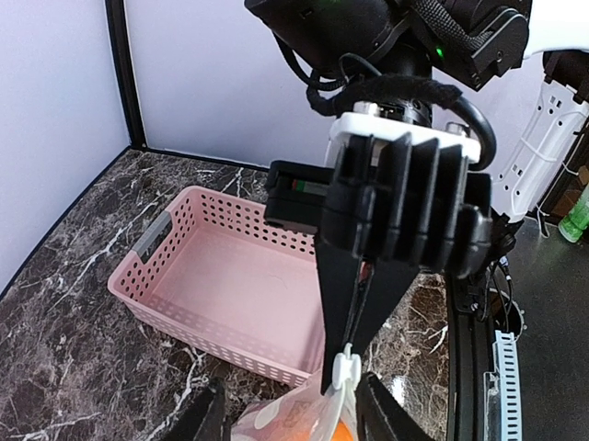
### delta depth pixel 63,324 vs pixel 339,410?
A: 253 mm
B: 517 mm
A

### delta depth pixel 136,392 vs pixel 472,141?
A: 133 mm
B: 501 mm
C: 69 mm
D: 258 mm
D

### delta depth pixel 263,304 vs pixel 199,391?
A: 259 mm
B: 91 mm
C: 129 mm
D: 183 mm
B

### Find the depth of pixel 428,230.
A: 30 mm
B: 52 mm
B

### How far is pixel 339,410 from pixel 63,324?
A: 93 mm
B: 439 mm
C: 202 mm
B

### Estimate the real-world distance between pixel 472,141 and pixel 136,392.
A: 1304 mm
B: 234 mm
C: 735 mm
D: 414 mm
D

